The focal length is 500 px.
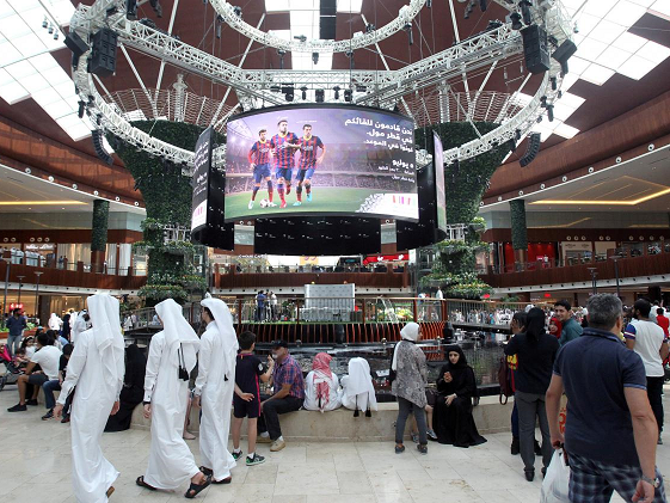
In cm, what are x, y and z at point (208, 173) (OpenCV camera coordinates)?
(-371, -228, 1462)

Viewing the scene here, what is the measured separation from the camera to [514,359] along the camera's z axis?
16.9 feet

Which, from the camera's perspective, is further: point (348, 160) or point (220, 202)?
point (220, 202)

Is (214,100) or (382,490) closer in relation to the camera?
(382,490)

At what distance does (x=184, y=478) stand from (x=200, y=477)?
0.44 feet

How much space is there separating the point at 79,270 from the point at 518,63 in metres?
25.2

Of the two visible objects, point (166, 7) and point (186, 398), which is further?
point (166, 7)

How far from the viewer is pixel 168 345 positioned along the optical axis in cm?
413

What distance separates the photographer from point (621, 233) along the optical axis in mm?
37461

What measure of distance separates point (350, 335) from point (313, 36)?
1340 centimetres

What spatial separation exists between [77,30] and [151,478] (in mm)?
11073

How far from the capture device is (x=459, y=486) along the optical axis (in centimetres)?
412

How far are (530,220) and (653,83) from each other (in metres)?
16.4

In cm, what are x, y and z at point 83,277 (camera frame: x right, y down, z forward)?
(-1450, 151, 2859)

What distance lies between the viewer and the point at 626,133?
24473mm

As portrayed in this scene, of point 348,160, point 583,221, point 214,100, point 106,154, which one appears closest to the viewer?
point 348,160

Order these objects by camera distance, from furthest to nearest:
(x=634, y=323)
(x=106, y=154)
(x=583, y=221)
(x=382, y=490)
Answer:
(x=583, y=221), (x=106, y=154), (x=634, y=323), (x=382, y=490)

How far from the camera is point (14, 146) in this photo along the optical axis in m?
23.9

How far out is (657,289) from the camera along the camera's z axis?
2663cm

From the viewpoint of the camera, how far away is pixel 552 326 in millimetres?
6604

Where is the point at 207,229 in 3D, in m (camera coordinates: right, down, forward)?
(-4.22, -0.71, 16.47)

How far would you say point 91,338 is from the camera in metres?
3.95

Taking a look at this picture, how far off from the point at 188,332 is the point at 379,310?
10.3 m
